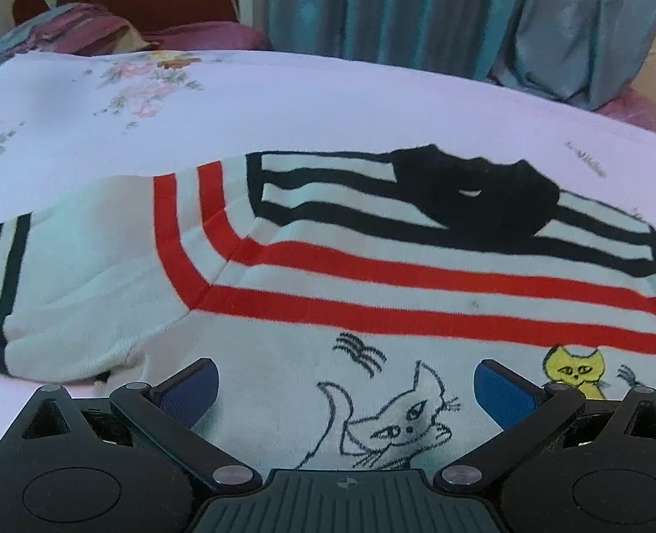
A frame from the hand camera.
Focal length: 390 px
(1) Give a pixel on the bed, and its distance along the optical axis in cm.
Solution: <296, 101>, 39.1 centimeters
